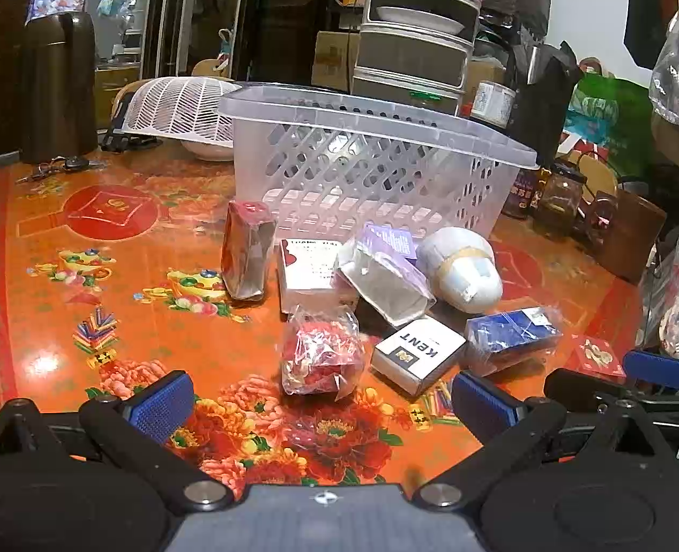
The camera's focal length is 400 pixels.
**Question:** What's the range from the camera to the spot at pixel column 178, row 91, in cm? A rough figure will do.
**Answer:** 45

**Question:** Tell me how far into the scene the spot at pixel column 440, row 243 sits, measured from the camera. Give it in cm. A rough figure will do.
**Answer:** 30

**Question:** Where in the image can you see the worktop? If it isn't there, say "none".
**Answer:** column 28, row 332

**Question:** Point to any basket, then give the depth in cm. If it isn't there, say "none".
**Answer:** column 376, row 155, 31 cm

